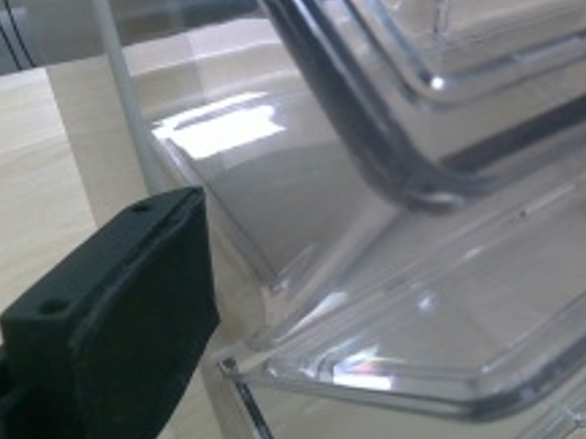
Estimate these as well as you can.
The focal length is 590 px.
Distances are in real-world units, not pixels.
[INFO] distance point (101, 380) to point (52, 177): 32 centimeters
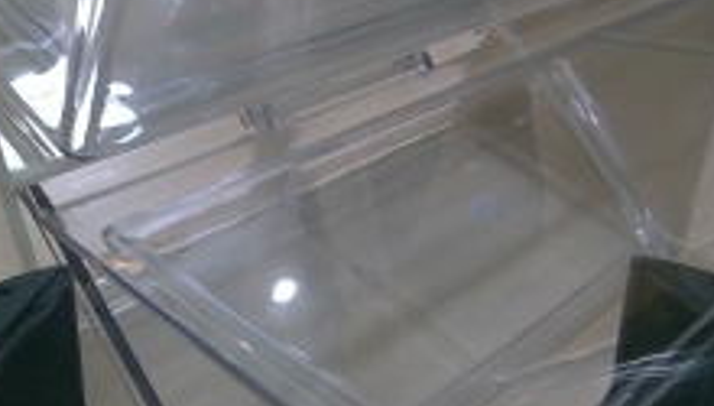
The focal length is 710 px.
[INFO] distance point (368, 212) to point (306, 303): 6 centimeters
